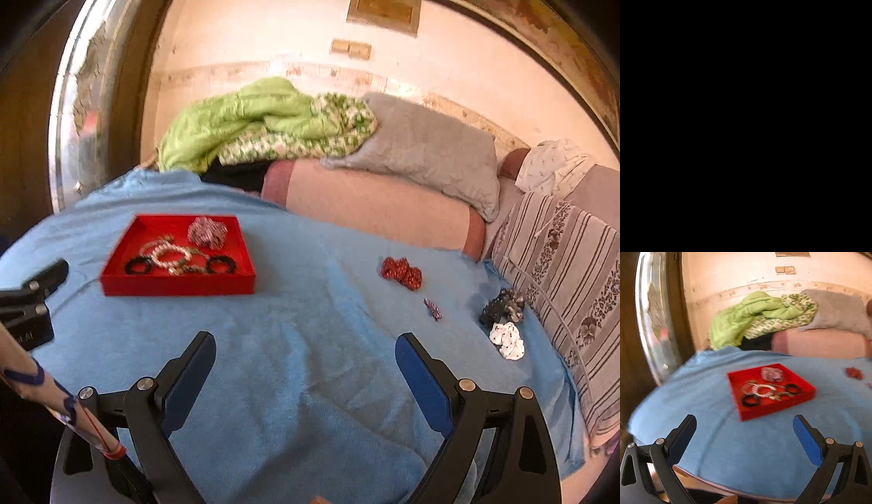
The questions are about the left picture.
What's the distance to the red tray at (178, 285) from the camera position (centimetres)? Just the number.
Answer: 29.6
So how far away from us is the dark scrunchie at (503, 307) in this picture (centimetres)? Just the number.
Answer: 38.9
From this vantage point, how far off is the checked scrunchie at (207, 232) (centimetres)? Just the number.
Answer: 41.9
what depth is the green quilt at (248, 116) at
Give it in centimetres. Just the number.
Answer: 72.1
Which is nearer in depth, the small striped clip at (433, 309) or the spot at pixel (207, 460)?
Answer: spot at pixel (207, 460)
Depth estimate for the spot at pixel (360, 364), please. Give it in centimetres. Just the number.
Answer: 26.8
